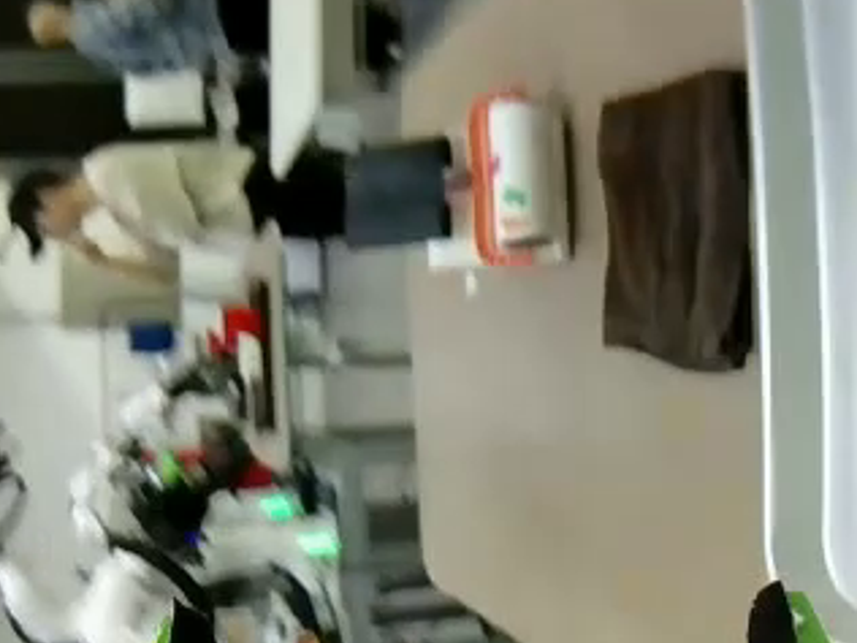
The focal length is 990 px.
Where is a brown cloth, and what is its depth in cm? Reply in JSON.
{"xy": [671, 147], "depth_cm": 57.5}
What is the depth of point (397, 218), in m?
0.78
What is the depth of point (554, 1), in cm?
75.4
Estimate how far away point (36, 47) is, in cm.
531.5
